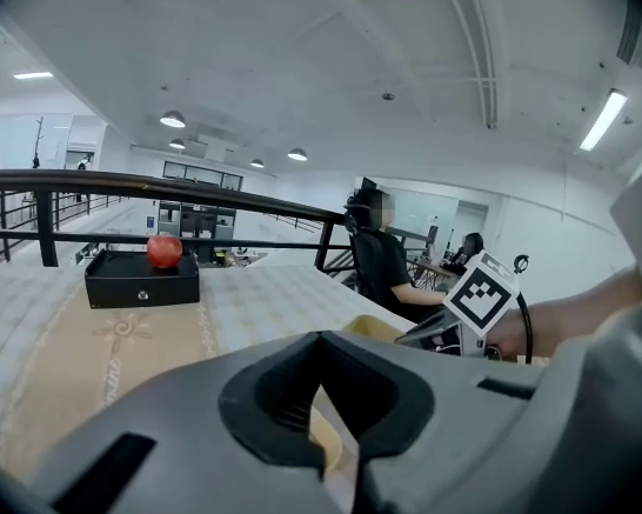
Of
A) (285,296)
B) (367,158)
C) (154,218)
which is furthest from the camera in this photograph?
(154,218)

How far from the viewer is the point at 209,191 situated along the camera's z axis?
598mm

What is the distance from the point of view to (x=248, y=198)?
0.721m

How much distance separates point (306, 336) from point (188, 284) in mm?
363

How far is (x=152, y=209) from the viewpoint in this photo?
4.458 meters

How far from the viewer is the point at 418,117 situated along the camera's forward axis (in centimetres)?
284.5

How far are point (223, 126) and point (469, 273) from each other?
19.965ft

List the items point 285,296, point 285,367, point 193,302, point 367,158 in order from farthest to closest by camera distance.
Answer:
point 367,158, point 285,296, point 193,302, point 285,367

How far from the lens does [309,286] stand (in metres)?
0.616

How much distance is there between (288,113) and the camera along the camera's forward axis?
3.455 metres

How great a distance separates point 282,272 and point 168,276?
0.411m

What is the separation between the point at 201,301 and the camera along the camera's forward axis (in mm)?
367

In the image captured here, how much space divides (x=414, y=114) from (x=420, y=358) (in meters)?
4.480

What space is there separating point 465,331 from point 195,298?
1.604ft

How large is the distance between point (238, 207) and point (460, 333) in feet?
2.680

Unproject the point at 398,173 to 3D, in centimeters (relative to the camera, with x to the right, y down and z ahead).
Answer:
(178.7, -190.3, 365.3)

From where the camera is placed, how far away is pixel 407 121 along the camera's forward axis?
312.3cm

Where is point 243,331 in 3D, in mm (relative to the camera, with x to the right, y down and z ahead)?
(-153, 151, 328)

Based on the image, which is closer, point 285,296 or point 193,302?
point 193,302

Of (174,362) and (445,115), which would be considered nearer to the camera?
(174,362)

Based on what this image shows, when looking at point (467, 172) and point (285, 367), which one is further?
point (467, 172)

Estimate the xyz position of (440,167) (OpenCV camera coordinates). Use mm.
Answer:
(2496, -1819, 3032)

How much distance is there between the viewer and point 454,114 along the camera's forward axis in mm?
2416
